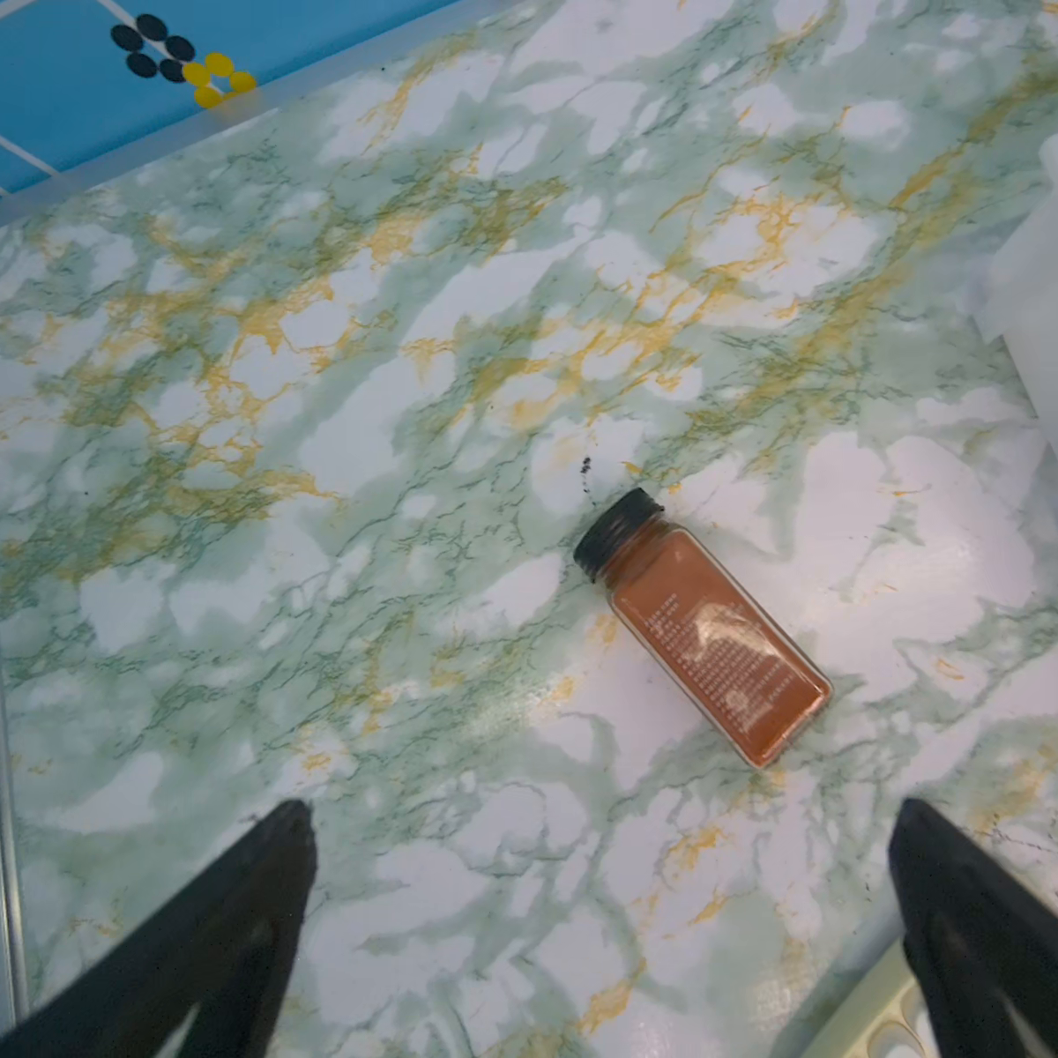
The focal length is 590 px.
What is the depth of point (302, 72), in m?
0.36
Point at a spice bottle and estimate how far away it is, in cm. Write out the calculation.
Position in the image: (746, 674)
Opposite edges: (660, 662), (741, 588)
Size in the image = sqrt((741 - 660)**2 + (662 - 588)**2) = 110 px
Actual size ~ 4.0 cm
Distance from the camera = focal length * actual size / size in the image = 590 * 4.0 / 110 = 21.5 cm
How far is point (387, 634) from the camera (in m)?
0.28
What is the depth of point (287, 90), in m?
0.35
